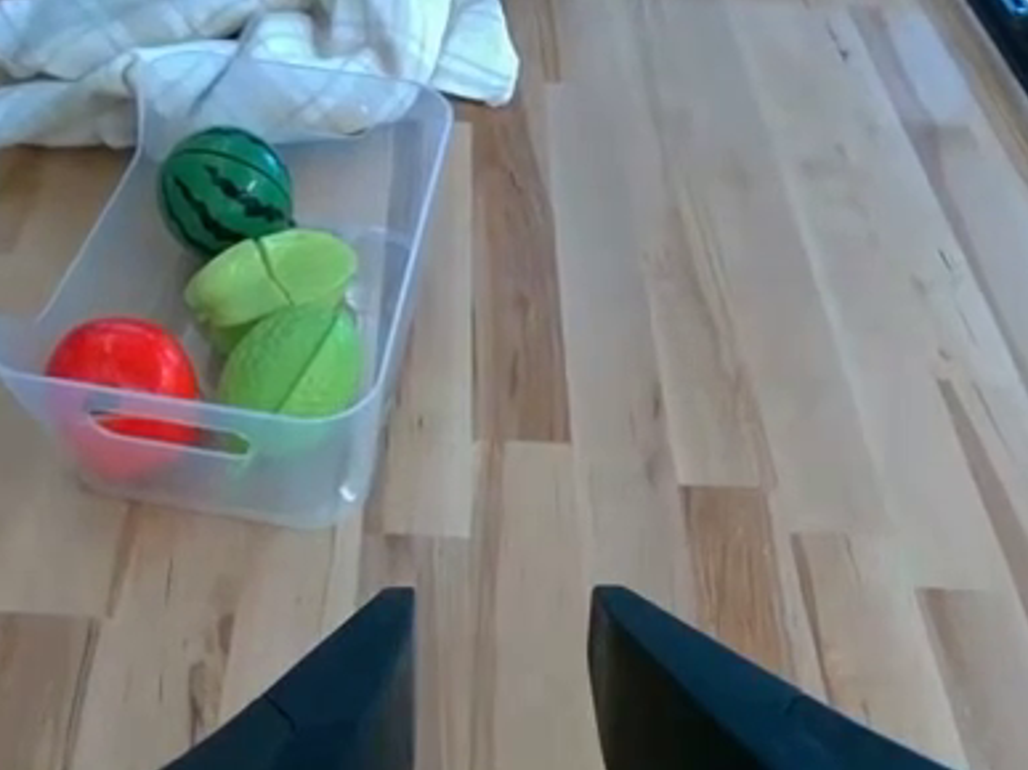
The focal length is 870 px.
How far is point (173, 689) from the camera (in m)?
0.303
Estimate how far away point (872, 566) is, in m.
0.348
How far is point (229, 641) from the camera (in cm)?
31.4
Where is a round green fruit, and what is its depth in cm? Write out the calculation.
Pixel: (224, 181)
Edge pixels: (160, 210), (282, 165)
Size in pixels = √((282 - 160)² + (210 - 165)²) = 130 px
True size ≈ 5.9 cm
Distance = focal length · true size / size in pixels = 870 · 5.9 / 130 = 39.5 cm
